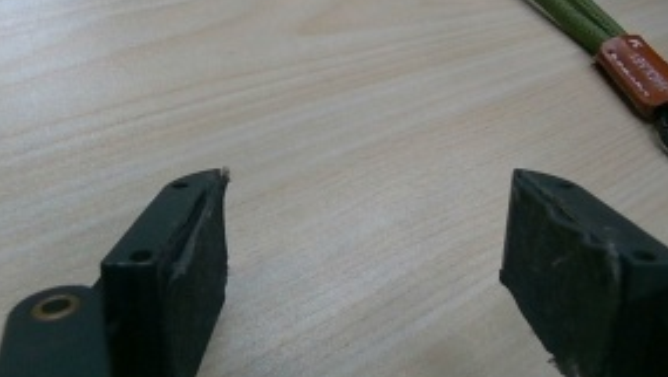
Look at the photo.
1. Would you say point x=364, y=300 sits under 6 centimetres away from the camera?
No
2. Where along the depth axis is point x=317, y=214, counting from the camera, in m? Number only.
0.131
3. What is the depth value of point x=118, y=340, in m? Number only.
0.067
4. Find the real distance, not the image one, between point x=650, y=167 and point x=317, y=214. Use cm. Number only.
11.3
